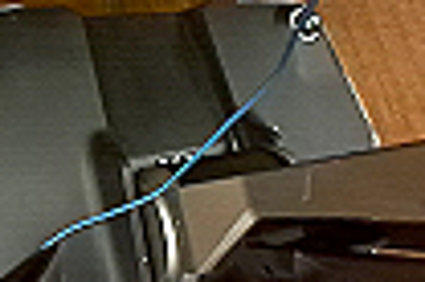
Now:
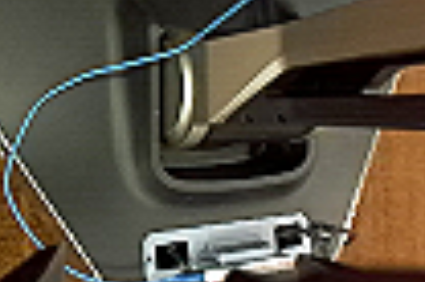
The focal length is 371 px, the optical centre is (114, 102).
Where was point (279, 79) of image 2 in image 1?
[254, 230]
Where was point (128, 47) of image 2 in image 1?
[105, 190]
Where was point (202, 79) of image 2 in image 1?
[182, 226]
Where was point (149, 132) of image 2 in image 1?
[140, 280]
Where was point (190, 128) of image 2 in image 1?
[181, 276]
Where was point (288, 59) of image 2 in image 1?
[256, 210]
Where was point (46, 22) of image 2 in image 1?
[21, 180]
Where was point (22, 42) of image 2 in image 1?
out of view
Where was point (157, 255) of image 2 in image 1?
out of view
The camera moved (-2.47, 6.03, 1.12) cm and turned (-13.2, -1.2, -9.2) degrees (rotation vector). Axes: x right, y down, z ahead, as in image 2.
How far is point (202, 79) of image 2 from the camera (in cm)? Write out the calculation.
In image 1: (182, 226)
Lens distortion: small
With the camera's turn undone = (182, 226) rotated by (13.2, 1.2, 9.2) degrees = (173, 146)
Shift in y = 146 - 79 = 67 px
Pixels from centre = 146 - 102 = 44 px
Depth = (focal length * move down - pixels from centre * move ahead) / shift = (371 * 6.03 - 44 * 1.12) / 67 = (2237.13 - 49.28) / 67 = 2187.85 / 67 = 32.7 cm
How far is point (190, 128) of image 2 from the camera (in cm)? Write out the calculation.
In image 1: (181, 276)
Lens distortion: small
With the camera's turn undone = (181, 276) rotated by (13.2, 1.2, 9.2) degrees = (163, 189)
Shift in y = 189 - 128 = 61 px
Pixels from centre = 189 - 102 = 87 px
Depth = (focal length * move down - pixels from centre * move ahead) / shift = (371 * 6.03 - 87 * 1.12) / 61 = (2237.13 - 97.44) / 61 = 2139.69 / 61 = 35.1 cm
